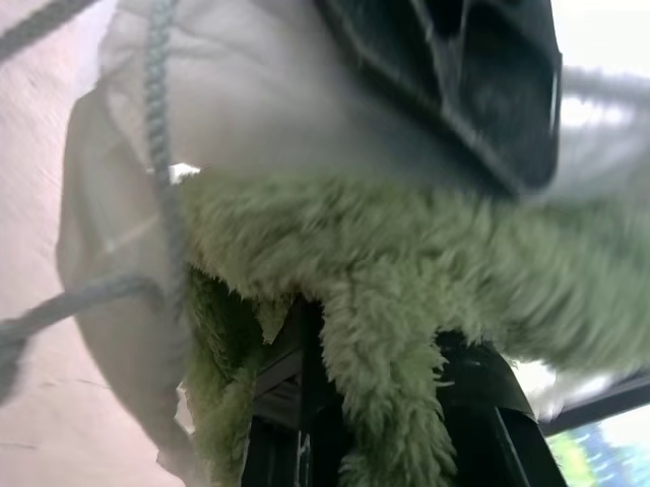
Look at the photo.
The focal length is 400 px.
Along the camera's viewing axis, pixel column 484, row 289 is 6.1 cm out.
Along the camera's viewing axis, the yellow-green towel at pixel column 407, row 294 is 5.8 cm out.
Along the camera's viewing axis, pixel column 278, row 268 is 6.7 cm out.
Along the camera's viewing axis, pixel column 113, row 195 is 14.5 cm out.
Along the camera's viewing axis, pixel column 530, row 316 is 6.2 cm out.
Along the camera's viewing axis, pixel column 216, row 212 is 6.9 cm out.
